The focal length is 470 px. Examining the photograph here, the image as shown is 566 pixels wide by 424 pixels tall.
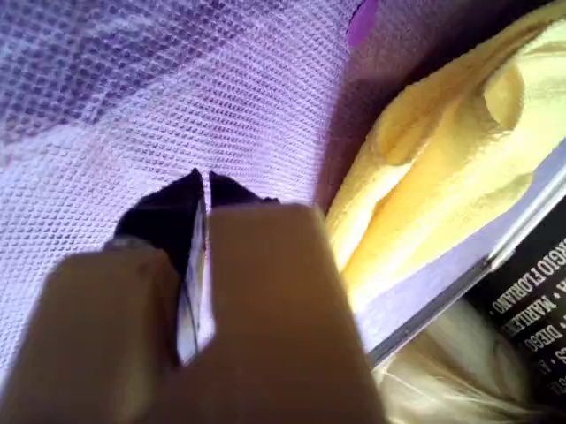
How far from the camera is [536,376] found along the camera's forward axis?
897mm

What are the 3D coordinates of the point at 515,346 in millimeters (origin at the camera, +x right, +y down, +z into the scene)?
(500, 253, 917)

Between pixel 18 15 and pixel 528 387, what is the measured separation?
1.04 metres

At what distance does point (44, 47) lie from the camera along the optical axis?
6.4 centimetres

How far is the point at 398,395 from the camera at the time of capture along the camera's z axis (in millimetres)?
946

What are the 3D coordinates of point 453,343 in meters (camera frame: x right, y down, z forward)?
(0.377, 0.246, 0.917)

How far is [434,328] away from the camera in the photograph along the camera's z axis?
3.096ft

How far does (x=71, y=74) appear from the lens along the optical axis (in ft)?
0.23

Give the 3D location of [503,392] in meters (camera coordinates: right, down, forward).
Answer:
(0.450, 0.325, 0.864)

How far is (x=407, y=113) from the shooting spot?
12.5 cm

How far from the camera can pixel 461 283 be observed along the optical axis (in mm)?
745

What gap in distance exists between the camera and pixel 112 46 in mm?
69

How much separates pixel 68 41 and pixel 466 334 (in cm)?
98.6

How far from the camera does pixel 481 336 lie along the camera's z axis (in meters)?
0.91
